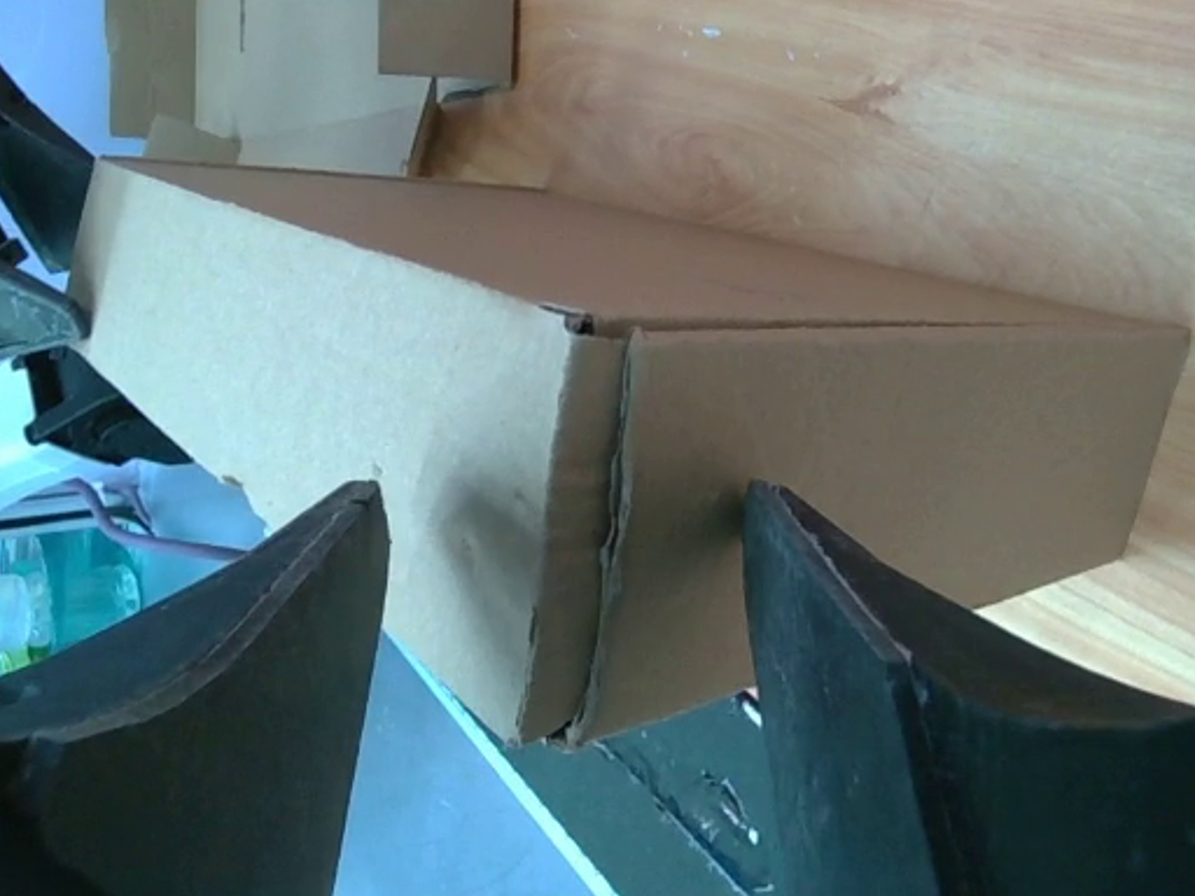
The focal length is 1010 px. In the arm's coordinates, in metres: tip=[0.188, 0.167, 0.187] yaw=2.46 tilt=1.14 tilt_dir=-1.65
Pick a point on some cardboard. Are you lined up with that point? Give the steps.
Cardboard: at (533, 355)
Spot straight below the gripper: (521, 495)
Gap right in the image ~ 0.014 m
Gap up in the image ~ 0.021 m
Image right, in the arm's axes = (cos(yaw), sin(yaw)) = (cos(2.46), sin(2.46)) = (-0.777, 0.630)
Image up, in the arm's axes = (-sin(yaw), cos(yaw)) = (-0.630, -0.777)
Move = gap right * image right + gap up * image up = 0.014 * (-0.777, 0.630) + 0.021 * (-0.630, -0.777) = (-0.024, -0.007) m
Goal = tip + move = (0.188, 0.167) + (-0.024, -0.007) = (0.164, 0.160) m
Distance to move = sqrt((-0.024)**2 + (-0.007)**2) = 0.025 m
Lined up (within 0.02 m)? 0.025 >= 0.02, so no
